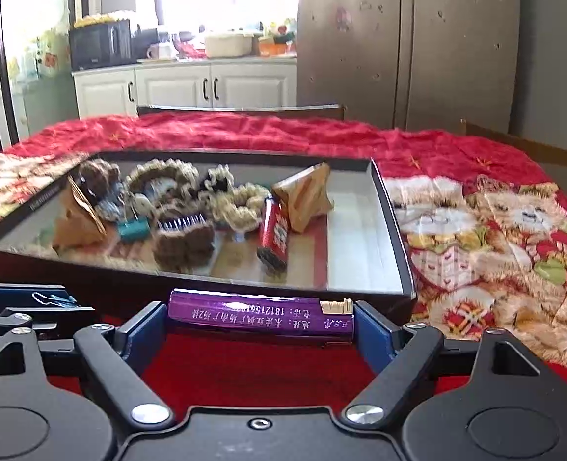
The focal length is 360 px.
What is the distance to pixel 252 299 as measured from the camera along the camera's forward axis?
0.14 meters

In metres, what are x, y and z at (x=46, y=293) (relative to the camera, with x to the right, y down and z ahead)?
(-0.124, 0.035, 0.161)

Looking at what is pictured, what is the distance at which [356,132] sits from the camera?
0.56 m

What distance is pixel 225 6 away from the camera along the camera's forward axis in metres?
1.94

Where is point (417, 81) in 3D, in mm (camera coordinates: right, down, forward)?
(529, -572, 1272)

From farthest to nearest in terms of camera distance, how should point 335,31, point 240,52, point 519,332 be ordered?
point 240,52
point 335,31
point 519,332

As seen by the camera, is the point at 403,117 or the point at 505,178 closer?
the point at 505,178

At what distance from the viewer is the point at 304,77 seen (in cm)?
134.3

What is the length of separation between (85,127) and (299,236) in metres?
0.54

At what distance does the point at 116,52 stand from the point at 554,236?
2112 millimetres

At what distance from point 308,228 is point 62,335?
216mm

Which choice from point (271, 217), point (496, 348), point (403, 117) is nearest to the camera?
point (496, 348)

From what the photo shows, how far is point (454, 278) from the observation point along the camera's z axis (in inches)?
10.15

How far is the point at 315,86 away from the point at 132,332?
139.6cm

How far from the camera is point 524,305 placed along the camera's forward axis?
0.23 metres

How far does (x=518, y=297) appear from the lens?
236 mm

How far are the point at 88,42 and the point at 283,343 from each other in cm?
225.6

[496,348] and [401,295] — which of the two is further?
[401,295]

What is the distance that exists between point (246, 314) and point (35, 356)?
0.263ft

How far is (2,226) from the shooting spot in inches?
9.79

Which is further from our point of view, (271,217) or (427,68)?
(427,68)

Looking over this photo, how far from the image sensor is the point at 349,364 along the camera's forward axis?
19.3cm

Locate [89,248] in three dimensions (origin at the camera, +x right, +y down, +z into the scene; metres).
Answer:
(-0.162, 0.016, 0.277)
